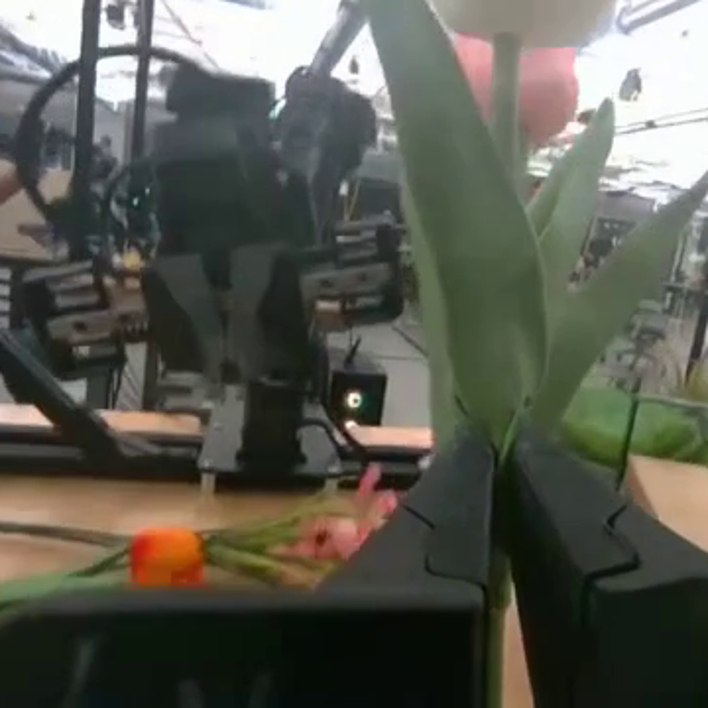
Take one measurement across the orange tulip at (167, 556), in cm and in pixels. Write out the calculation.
Actual span ≈ 4.1 cm
Edge pixels: (130, 556), (201, 556)
Span in pixels = 201 − 130 = 71 px
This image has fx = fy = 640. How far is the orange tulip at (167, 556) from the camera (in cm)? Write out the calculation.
Distance = focal length × actual span / span in pixels = 640 × 4.1 / 71 = 37.0 cm
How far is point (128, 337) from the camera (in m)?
0.32
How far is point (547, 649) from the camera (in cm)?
7.7
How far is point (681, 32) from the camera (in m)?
4.23
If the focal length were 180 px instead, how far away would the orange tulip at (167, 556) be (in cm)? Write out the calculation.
Distance = focal length × actual span / span in pixels = 180 × 4.1 / 71 = 10.4 cm
